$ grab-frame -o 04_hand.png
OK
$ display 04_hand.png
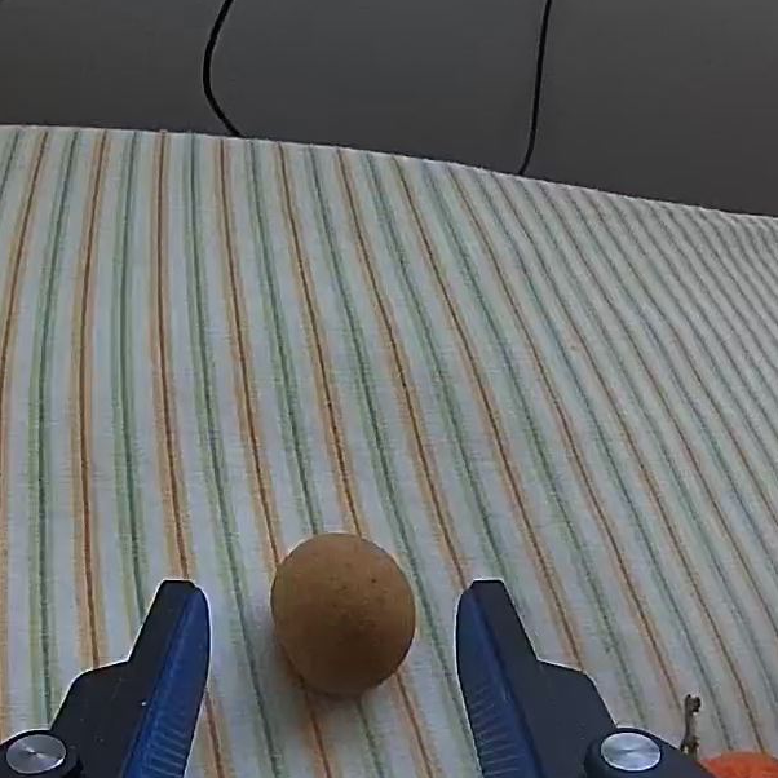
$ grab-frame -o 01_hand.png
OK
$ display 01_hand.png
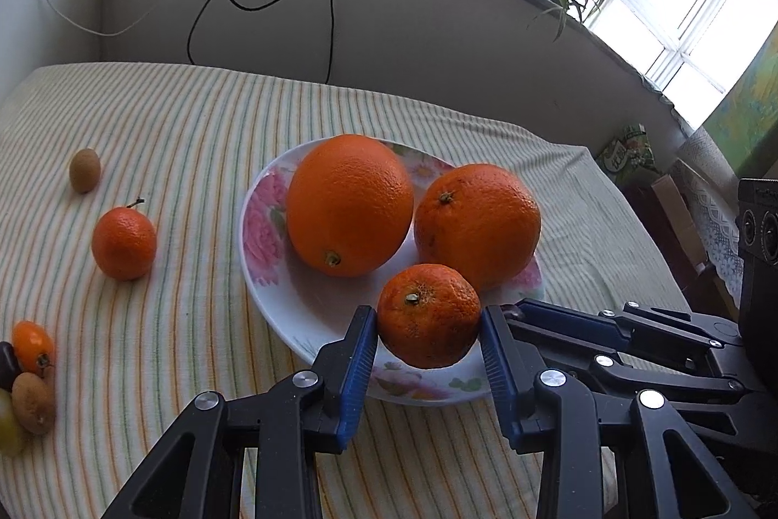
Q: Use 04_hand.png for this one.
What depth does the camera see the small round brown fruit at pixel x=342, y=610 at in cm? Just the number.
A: 12.5
